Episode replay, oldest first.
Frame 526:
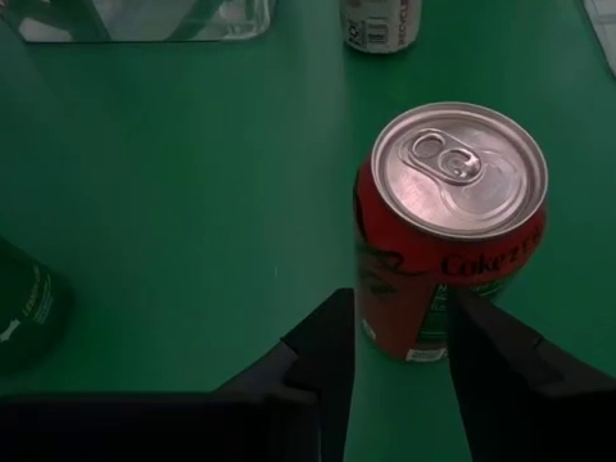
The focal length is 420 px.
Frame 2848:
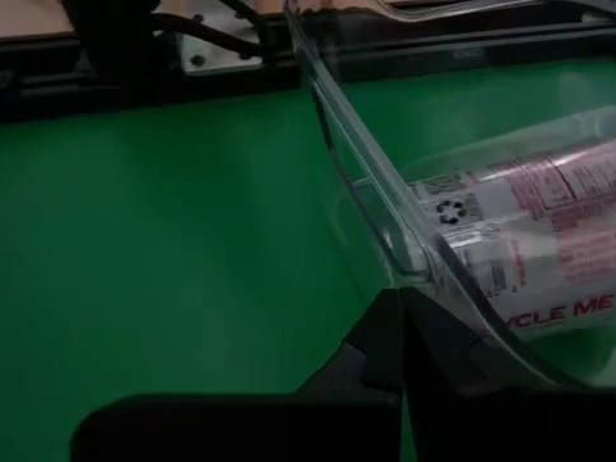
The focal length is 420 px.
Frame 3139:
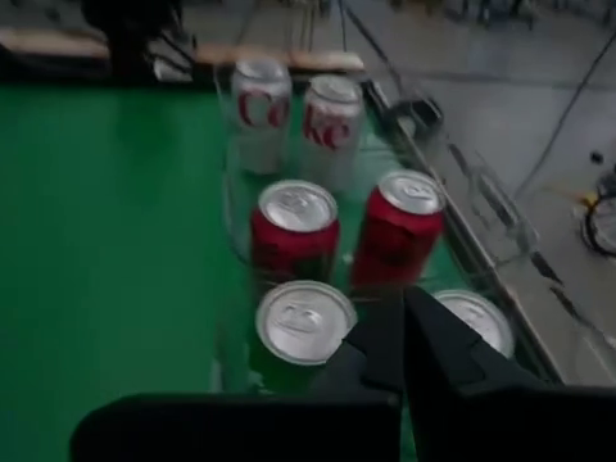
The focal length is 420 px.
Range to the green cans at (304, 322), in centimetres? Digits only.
23.1
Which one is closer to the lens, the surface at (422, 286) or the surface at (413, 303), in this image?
surface at (413, 303)
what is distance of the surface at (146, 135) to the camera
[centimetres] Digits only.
56.5
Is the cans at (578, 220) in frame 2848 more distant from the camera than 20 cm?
Nope.
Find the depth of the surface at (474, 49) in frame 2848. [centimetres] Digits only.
31.1
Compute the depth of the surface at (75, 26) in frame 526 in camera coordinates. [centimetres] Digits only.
40.4
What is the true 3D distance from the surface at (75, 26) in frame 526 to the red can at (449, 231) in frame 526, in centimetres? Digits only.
42.7
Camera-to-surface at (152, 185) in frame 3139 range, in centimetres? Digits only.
49.2
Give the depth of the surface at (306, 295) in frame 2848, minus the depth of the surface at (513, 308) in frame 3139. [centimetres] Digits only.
-19.0
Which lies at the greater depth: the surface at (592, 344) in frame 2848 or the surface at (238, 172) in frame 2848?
surface at (238, 172) in frame 2848
